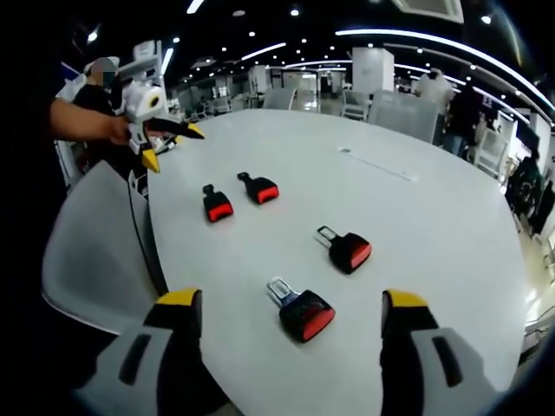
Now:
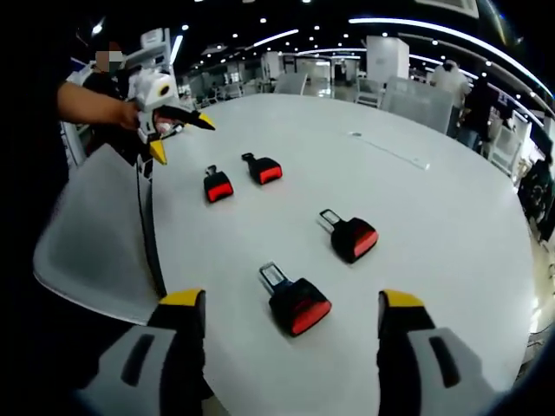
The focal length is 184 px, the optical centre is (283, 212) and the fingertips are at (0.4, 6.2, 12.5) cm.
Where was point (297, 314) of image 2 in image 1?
[305, 322]
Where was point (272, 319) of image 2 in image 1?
[282, 328]
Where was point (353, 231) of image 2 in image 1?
[349, 245]
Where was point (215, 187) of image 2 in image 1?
[215, 207]
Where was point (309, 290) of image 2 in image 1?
[314, 300]
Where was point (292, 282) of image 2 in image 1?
[298, 294]
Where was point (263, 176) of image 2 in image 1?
[261, 196]
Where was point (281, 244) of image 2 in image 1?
[282, 261]
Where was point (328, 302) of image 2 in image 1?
[332, 310]
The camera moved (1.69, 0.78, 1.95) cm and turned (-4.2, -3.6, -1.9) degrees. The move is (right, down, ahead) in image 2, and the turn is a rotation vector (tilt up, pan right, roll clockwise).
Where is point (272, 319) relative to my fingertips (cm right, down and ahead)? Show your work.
Same point in image 1: (282, 328)
Lens distortion: significant, but it mostly cancels in the depth
Corrected for the turn = (282, 328) rotated by (4.2, 3.6, 1.9) degrees = (290, 310)
Shift in x = 290 − 272 = 18 px
Pixels from centre = 290 − 283 = 7 px
Depth = (focal length × move right − pixels from centre × move ahead) ÷ shift = (184 × 1.69 − 7 × 1.95) ÷ 18 = (310.96 − 13.65) ÷ 18 = 297.31 ÷ 18 = 16.5 cm
Right of the camera ≈ -1.1 cm
Down from the camera ≈ 11.0 cm
From the fingertips = (right, down, depth) − fingertips = (-1.1, 11.0, 16.5) − (0.4, 6.2, 12.5) = (-1.5, 4.8, 4.0) cm
Would closing now pinch that exact spot? no
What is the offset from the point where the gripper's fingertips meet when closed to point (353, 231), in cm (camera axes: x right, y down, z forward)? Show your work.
Same point in image 1: (349, 245)
Lens distortion: small
Corrected for the turn = (349, 245) rotated by (4.2, 3.6, 1.9) degrees = (361, 234)
Shift in x = 361 − 353 = 8 px, too small to triangulate
Depth ≈ 21.1 cm
Right of the camera ≈ 8.5 cm
Down from the camera ≈ 2.4 cm
From the fingertips = (right, down, depth) − fingertips = (8.5, 2.4, 21.1) − (0.4, 6.2, 12.5) = (8.1, -3.8, 8.6) cm
Would closing now pinch that exact spot? no
